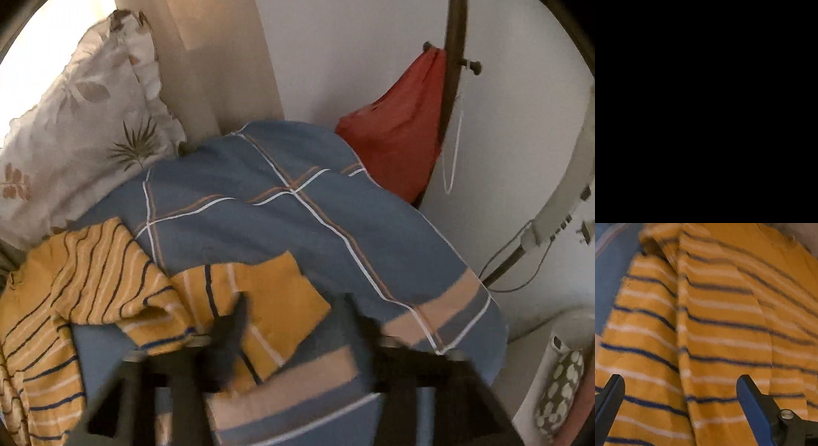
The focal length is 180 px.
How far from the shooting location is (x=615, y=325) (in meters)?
0.149

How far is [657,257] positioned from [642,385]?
0.137 metres

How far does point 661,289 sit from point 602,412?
12.9cm

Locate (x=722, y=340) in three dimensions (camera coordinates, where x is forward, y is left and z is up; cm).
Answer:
(17.4, -1.5, -0.6)

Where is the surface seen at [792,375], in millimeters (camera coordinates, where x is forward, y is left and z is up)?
(200, -105, -49)

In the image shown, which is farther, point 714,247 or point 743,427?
point 714,247

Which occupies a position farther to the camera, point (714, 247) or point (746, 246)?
point (746, 246)

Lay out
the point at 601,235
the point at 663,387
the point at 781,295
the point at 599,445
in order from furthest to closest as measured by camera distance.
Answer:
the point at 781,295 → the point at 601,235 → the point at 663,387 → the point at 599,445

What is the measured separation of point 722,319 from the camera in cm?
18.2

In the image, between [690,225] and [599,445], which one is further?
[690,225]

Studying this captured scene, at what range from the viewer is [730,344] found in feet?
0.577

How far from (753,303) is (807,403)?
0.481 feet

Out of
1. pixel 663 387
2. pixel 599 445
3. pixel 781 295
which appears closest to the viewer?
pixel 599 445

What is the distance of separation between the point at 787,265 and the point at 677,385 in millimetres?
258

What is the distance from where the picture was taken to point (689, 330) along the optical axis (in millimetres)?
163

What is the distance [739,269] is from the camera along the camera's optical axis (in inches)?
8.88

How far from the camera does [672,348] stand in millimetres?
158

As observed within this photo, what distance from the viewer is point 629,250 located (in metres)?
0.185

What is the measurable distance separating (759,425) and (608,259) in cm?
20.8

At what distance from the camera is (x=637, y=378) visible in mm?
136

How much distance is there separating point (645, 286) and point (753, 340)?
12.2cm

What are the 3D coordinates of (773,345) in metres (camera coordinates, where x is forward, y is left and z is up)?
(0.204, -0.078, -0.013)

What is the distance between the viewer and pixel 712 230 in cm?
23.5
